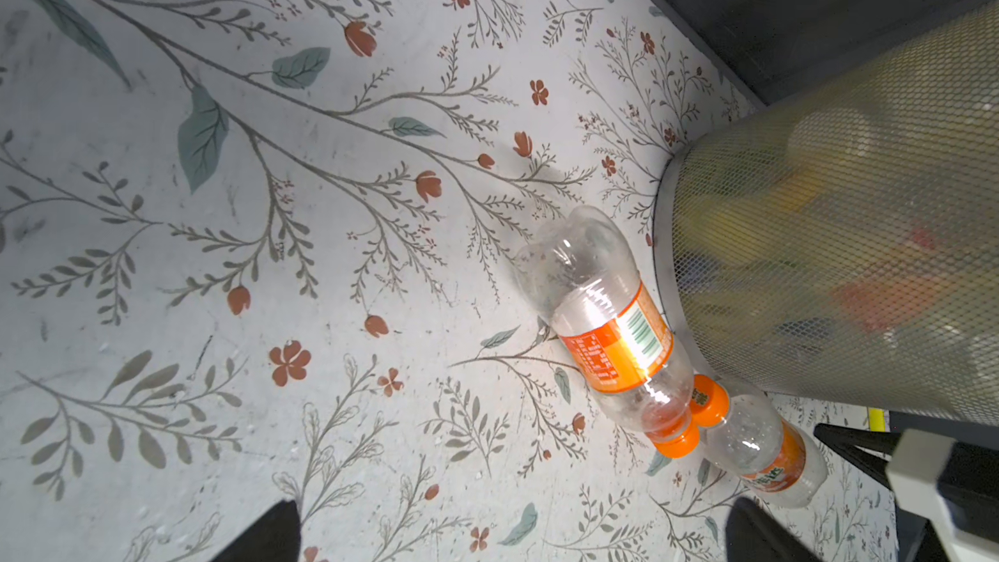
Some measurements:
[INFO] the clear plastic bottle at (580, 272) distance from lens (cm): 23
